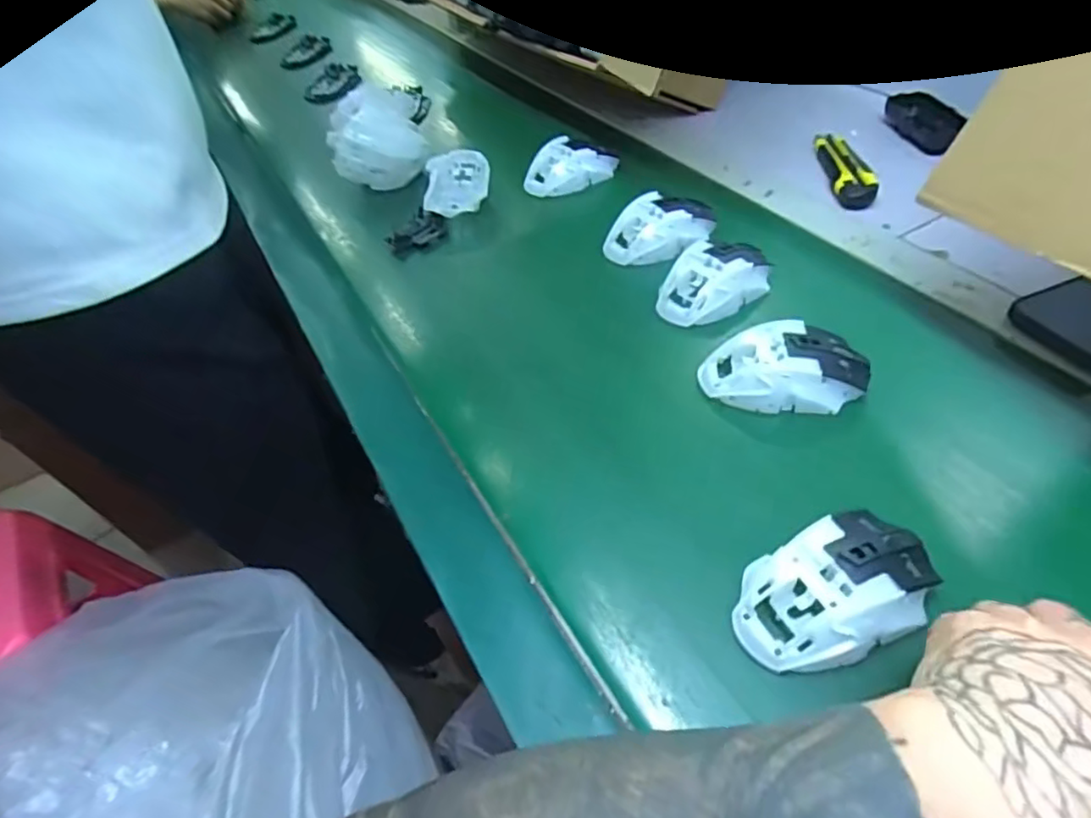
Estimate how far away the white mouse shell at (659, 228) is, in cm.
58.1
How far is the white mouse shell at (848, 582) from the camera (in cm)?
32.8
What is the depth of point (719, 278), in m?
0.507
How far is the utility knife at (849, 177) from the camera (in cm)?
64.1
